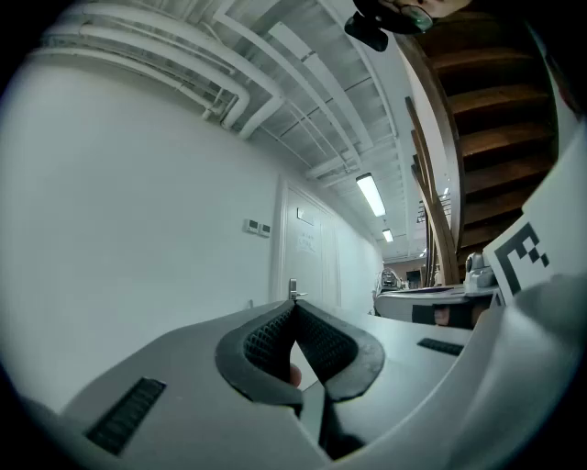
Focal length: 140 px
Is distance camera to point (198, 210) smaller than 1 m?

Yes.

Point (306, 141) — depth, in metres? Round it.

1.5

How much is the distance from point (273, 186) to point (306, 141), in metres? Round it.

0.8

